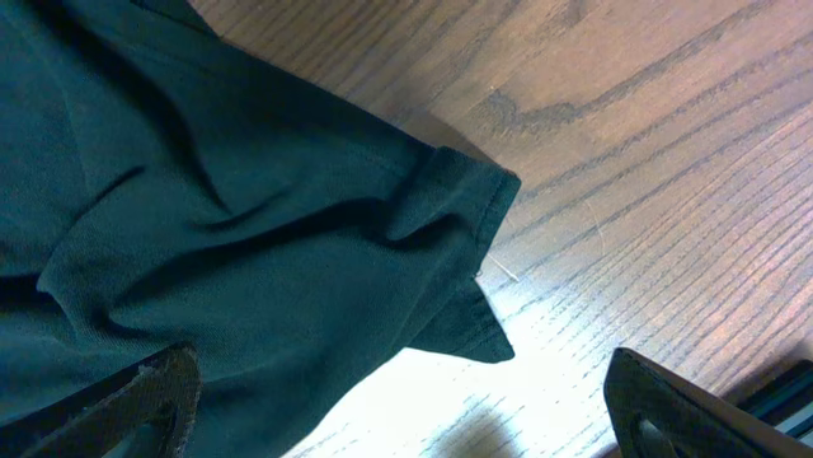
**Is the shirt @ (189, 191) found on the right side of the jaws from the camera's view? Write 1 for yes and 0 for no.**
0

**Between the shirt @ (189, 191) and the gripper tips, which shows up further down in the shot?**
the gripper tips

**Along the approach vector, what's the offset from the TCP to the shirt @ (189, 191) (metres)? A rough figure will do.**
0.11 m

